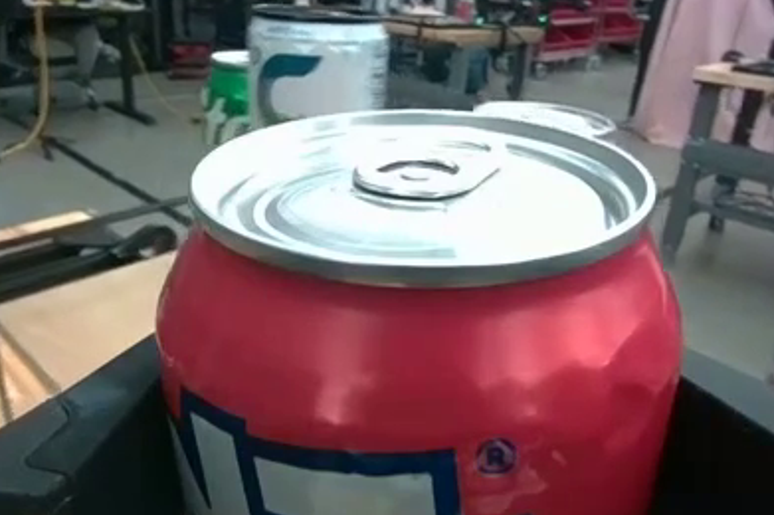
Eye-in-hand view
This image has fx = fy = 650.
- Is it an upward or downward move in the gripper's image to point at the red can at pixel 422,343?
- Up
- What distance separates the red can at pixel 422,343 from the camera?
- 5.7 cm
